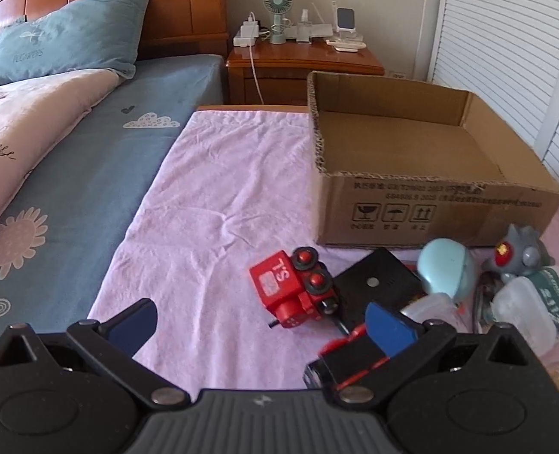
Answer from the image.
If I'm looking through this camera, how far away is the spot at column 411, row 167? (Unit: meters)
About 0.34 m.
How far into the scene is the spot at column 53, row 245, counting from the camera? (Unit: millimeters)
About 368 mm.
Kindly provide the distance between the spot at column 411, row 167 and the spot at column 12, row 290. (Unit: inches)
About 21 in.
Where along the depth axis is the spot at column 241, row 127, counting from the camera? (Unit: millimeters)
About 414 mm.
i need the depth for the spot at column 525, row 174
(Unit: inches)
About 11 in.
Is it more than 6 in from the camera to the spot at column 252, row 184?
Yes.
